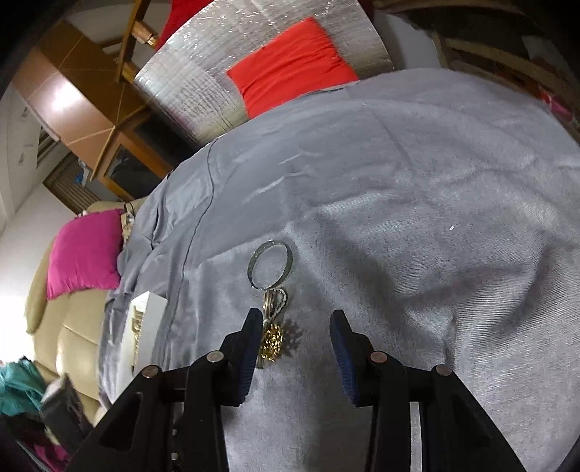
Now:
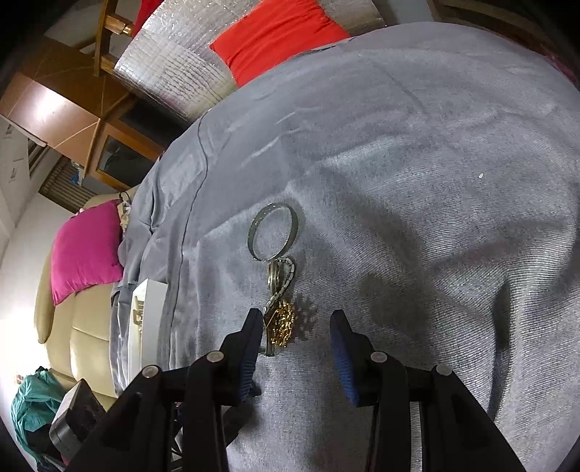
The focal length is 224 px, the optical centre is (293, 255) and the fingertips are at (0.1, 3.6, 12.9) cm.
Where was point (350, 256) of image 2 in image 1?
[332, 291]
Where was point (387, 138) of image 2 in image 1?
[375, 192]
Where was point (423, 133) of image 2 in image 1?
[406, 189]
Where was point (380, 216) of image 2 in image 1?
[359, 260]
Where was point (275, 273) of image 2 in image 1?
[270, 300]
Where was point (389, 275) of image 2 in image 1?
[361, 308]
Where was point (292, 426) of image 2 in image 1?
[274, 429]
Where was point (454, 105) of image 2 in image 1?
[438, 163]
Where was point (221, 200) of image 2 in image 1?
[224, 228]
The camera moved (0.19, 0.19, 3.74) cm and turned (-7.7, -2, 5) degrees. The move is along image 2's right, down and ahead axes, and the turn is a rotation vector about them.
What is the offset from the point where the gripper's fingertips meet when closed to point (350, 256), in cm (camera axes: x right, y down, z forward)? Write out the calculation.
In image 1: (332, 291)
Lens distortion: small
Without the rotation = (332, 291) rotated by (7.7, 2, -5) degrees = (341, 257)
Parallax in x = 341 - 350 = -9 px, too small to triangulate
Depth by eye: about 15.6 cm
Right of the camera = (x - centre x) * depth / focal length = (350 - 293) * 15.6 / 224 = 4.0 cm
Down from the camera = (y - centre y) * depth / focal length = (256 - 255) * 15.6 / 224 = 0.1 cm
From the fingertips = (right, down, depth) - fingertips = (4.0, 0.1, 15.6) - (0.1, 3.6, 12.9) = (3.9, -3.5, 2.7) cm
Between the fingers? no
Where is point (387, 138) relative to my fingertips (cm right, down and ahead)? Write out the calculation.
In image 1: (375, 192)
Lens distortion: too large to triangulate
Depth by eye: about 17.2 cm
Right of the camera: about 8.6 cm
Down from the camera: about -10.7 cm
From the fingertips = (right, down, depth) - fingertips = (8.6, -10.7, 17.2) - (0.1, 3.6, 12.9) = (8.5, -14.3, 4.3) cm
Between the fingers? no
